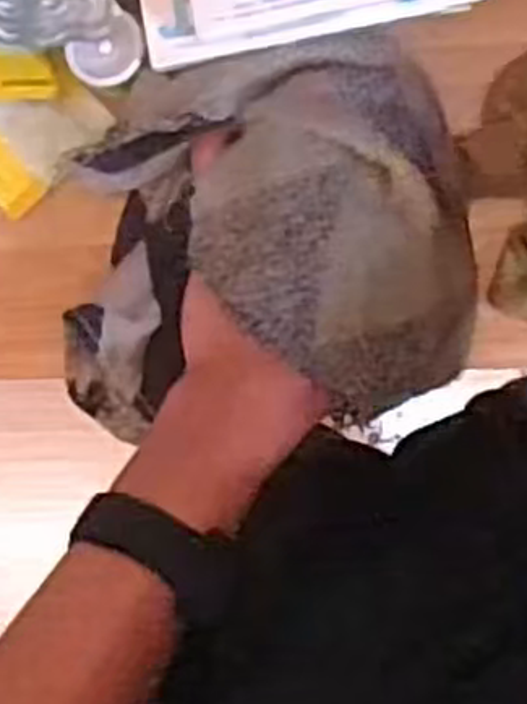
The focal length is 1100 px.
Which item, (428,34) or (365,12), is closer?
(365,12)

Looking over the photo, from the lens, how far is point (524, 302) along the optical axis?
1.706ft

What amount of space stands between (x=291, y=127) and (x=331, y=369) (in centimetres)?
10.8

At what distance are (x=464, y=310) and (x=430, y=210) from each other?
54mm

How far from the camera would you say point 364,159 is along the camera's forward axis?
47.3 centimetres

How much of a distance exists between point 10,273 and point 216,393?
139 mm

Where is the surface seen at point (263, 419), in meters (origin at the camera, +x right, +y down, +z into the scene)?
(0.000, 0.028, 0.469)

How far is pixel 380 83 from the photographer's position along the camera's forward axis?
49.0 centimetres

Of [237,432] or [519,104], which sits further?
[519,104]

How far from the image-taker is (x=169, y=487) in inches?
17.81

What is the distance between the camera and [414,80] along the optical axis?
49.8 cm

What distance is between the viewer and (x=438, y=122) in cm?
49.6

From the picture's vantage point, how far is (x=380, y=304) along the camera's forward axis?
482 millimetres

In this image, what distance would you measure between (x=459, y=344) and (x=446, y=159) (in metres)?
0.084

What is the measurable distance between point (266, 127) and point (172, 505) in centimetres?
17.0

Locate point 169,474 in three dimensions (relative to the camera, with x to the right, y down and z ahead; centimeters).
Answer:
(-3.9, 5.0, 45.6)

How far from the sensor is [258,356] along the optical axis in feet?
1.561

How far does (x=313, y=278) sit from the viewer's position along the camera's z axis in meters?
0.478

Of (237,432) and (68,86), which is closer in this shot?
(237,432)

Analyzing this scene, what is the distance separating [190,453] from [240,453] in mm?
21

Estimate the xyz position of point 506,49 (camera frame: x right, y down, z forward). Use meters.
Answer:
(0.117, -0.145, 0.524)
